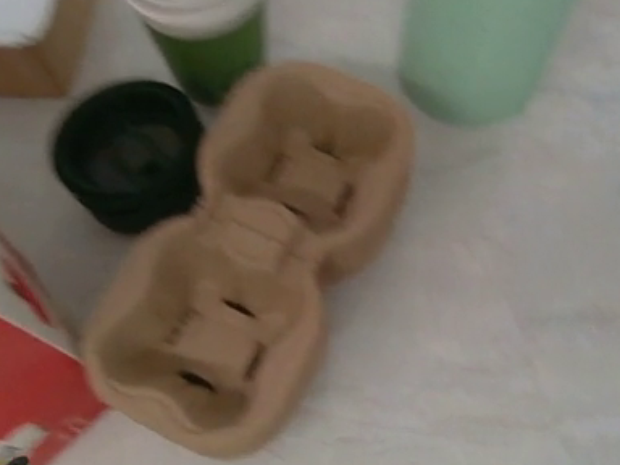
camera depth of the spot at pixel <155, 197>:
37.3 centimetres
the spot at pixel <607, 115> observed depth:
44.6 centimetres
distance from the spot at pixel <91, 260> to the spot at pixel <607, 115>:
37.0 centimetres
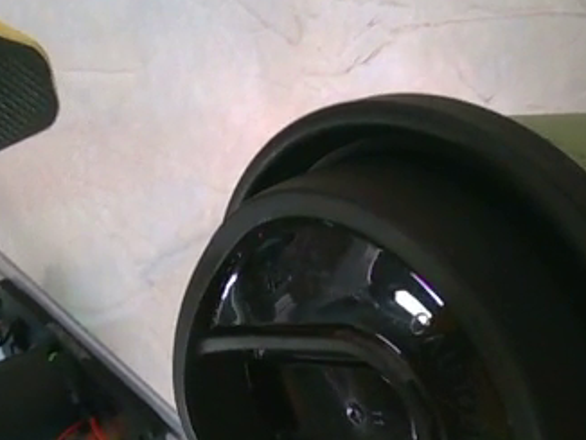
camera depth of the spot at pixel <536, 399>:
7.4 centimetres
the spot at pixel <213, 83> observed depth:
30.2 centimetres
distance from the spot at pixel <169, 38> to the spot at pixel <477, 58>:
15.5 centimetres
